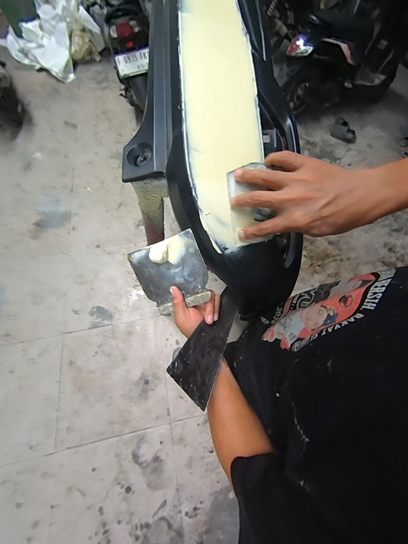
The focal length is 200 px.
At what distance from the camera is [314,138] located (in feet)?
7.032

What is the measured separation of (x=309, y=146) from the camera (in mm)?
2194

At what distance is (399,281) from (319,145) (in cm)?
257.0

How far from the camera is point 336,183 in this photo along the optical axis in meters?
0.218

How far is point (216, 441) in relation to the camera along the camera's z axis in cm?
31.7

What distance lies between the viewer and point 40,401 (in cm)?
111.0

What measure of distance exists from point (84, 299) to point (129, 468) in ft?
3.191

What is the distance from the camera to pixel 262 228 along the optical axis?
0.259 m

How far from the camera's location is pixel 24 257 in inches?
57.62

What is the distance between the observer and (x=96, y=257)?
1510mm

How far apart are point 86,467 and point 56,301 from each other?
931mm

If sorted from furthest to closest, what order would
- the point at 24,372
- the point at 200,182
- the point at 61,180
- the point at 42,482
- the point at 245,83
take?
the point at 61,180, the point at 24,372, the point at 42,482, the point at 245,83, the point at 200,182

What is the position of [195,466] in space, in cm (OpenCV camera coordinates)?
(-4.6, 100.5, 105.8)

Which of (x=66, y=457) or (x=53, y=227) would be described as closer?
(x=66, y=457)

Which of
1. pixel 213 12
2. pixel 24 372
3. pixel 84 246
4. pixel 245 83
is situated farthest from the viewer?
pixel 84 246

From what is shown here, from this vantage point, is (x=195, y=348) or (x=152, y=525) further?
(x=152, y=525)

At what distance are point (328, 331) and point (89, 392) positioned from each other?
1365 millimetres

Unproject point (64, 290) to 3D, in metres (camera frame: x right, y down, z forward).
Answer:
(-0.943, 0.124, 1.385)

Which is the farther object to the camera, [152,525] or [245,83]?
[152,525]

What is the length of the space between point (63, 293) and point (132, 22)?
194.2 centimetres

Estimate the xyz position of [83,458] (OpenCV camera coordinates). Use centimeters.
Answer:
(-60.6, 93.6, 102.5)

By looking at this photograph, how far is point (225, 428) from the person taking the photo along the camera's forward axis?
311 mm

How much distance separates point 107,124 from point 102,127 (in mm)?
64
